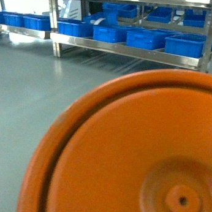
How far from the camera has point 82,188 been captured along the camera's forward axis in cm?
9.9

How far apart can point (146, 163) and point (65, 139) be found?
0.119 ft

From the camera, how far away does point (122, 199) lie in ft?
0.32

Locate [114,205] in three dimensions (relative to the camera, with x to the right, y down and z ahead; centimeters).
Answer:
(0.3, 3.9, 9.6)

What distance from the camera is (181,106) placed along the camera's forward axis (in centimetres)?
10.9

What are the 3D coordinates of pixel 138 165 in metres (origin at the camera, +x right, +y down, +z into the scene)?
(0.013, 0.025, 0.102)

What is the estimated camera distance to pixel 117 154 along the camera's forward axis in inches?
4.08

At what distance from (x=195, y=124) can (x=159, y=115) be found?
1.6 cm

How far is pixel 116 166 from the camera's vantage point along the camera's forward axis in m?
0.10

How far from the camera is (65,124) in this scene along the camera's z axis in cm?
11.0

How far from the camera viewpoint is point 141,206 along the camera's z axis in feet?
0.32

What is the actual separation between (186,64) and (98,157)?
2456mm

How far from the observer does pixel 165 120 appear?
10.7cm

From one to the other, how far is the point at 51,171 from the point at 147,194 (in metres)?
0.04
